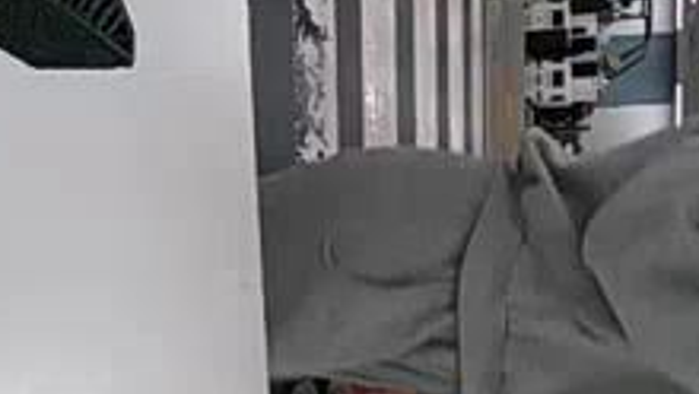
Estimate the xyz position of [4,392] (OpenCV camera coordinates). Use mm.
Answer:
(-177, 101, 358)

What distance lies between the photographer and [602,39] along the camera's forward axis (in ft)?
31.986

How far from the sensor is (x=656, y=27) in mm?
11289

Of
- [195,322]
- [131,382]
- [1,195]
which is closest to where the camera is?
[1,195]

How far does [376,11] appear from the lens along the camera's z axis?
3346 mm

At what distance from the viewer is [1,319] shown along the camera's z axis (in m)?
0.359

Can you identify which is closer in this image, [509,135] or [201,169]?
[201,169]

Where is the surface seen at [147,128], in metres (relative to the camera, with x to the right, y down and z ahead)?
(-0.135, -0.045, 0.476)

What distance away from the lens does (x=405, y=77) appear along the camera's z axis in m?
3.821

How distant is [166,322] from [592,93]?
9.724 metres

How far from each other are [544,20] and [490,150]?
117.88 inches

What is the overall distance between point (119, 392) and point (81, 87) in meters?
0.190

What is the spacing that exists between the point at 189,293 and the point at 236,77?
18.7 centimetres

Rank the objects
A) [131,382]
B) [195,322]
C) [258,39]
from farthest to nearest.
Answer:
[258,39]
[195,322]
[131,382]

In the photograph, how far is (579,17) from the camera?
9.406 metres

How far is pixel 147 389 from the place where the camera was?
1.530 ft

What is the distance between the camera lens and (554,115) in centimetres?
979.0

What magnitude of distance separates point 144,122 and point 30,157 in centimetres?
10.3

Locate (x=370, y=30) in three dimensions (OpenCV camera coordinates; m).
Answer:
(0.101, -0.773, 3.272)

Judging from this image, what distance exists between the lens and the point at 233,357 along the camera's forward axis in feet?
1.875

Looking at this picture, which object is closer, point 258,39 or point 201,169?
point 201,169

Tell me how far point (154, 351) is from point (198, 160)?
14.6 cm

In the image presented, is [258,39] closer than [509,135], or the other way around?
[258,39]
